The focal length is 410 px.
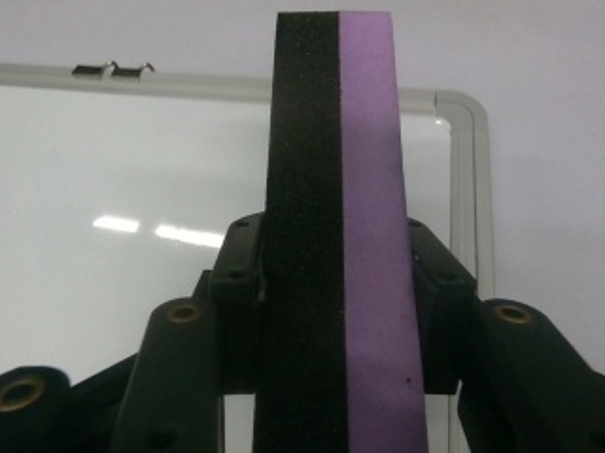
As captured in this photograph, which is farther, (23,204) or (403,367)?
(23,204)

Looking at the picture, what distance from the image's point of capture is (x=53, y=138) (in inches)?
8.69

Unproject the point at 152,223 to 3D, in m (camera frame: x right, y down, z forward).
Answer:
(-0.073, -0.001, 0.196)

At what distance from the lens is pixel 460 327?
7.7 centimetres

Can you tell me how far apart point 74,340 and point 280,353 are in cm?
14.0

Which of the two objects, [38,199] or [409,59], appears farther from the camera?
[409,59]

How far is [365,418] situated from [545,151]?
19.3 cm

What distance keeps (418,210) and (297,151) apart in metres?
0.12

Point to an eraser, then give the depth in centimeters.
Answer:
[337, 234], 8.5 centimeters

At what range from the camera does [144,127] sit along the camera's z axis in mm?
221

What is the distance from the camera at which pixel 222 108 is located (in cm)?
22.4

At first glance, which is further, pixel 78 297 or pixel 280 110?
pixel 78 297

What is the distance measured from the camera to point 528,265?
187 mm

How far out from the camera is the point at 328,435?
0.229ft

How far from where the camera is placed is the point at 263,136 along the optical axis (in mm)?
215

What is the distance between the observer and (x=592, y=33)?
24.8 centimetres

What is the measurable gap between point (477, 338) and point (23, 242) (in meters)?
0.21

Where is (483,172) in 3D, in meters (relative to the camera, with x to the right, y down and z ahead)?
(0.086, -0.026, 0.200)
